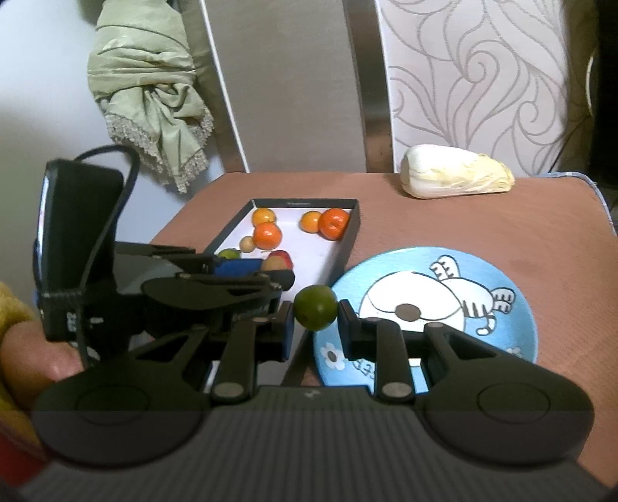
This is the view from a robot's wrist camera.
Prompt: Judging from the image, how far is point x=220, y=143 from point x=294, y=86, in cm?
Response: ~22.3cm

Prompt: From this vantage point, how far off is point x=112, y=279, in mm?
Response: ~100mm

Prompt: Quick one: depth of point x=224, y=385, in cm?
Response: ~5.7cm

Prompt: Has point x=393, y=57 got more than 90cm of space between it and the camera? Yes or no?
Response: no

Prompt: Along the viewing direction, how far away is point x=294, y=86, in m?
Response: ~0.506m

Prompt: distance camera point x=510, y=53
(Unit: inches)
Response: ~14.9in

